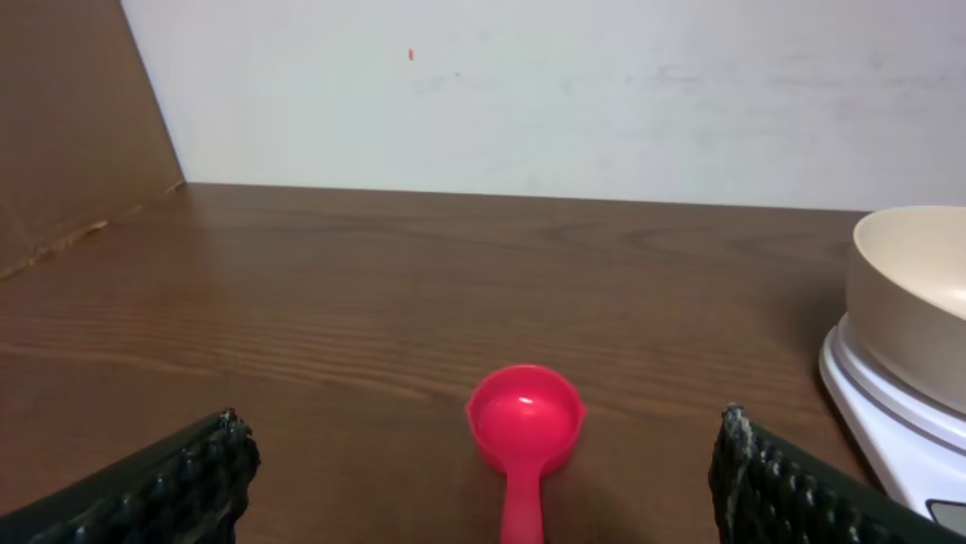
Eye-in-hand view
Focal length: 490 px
Q1. how far left or right do the fingers have to go to be in line with the red scoop
Report lengths in m. Round it.
A1. 0.02 m right or so.

Q2. Forward distance along the gripper's axis, fingertips to the red scoop? Report lengths in m. Round it.
A2. 0.16 m ahead.

Q3. Find: distance between gripper tips and the white scale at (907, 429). Report lengths in m. Round it.
A3. Looks like 0.29 m.

Q4. With respect to the gripper, is the bowl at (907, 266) located on the left or on the right?
A4. Should be right.

